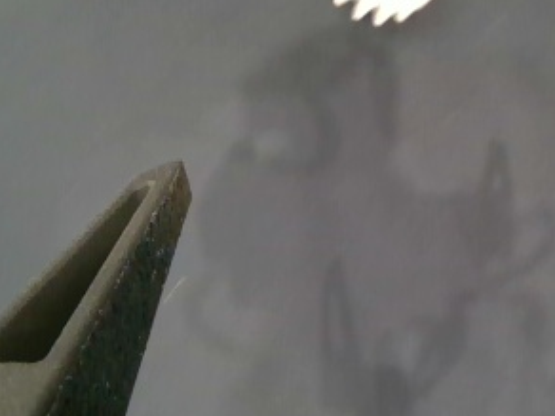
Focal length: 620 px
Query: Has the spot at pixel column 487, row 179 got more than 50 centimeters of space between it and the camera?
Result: no
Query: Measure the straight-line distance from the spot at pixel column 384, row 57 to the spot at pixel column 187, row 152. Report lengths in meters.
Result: About 0.091 meters apart.
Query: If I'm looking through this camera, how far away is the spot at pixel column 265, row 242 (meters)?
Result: About 0.271 meters from the camera.
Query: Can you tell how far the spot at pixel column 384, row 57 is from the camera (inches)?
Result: Its depth is about 9.9 inches.
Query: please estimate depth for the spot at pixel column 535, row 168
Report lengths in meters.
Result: The camera is 0.259 meters from the spot at pixel column 535, row 168.
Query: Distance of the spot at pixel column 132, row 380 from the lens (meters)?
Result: Estimated at 0.103 meters.
